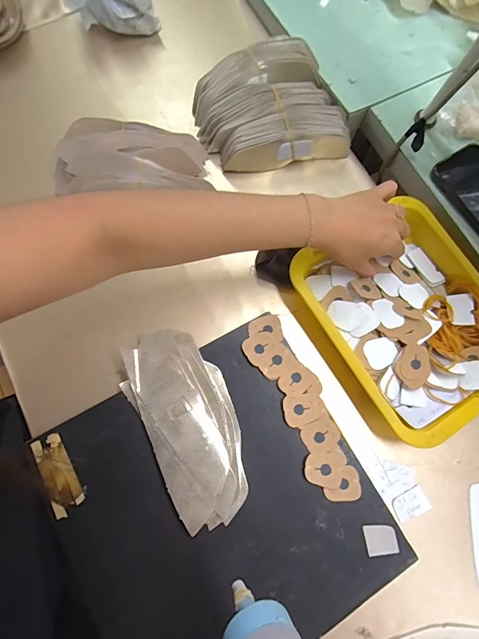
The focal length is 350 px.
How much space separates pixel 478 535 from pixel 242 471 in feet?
0.878

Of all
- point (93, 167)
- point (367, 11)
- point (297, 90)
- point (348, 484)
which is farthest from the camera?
point (367, 11)

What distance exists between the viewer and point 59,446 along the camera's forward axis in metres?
0.375

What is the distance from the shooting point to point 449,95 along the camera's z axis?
40.2 cm

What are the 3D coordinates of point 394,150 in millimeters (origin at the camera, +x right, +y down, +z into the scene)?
(207, -227, 473)

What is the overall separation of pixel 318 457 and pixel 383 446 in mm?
86

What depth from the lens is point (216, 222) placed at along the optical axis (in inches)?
12.36

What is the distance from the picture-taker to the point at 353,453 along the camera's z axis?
1.286 ft

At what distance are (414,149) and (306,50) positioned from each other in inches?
7.74

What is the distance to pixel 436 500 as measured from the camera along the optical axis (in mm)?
391

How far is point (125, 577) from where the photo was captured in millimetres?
347

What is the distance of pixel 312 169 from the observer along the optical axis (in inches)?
19.57

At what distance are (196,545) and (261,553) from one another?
0.219 ft

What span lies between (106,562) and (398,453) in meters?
0.329

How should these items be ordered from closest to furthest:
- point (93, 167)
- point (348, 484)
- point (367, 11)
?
point (348, 484) < point (93, 167) < point (367, 11)

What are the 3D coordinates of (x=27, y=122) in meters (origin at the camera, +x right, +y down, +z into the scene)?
(-0.309, -0.286, 0.514)

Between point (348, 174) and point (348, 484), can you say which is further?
point (348, 174)

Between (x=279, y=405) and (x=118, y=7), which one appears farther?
(x=118, y=7)

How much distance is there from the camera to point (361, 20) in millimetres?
538

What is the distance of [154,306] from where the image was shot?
43.7 cm

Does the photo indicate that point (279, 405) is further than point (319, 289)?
No

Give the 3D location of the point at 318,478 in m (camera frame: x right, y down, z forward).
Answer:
(0.083, 0.166, 0.369)

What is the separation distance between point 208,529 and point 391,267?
369mm
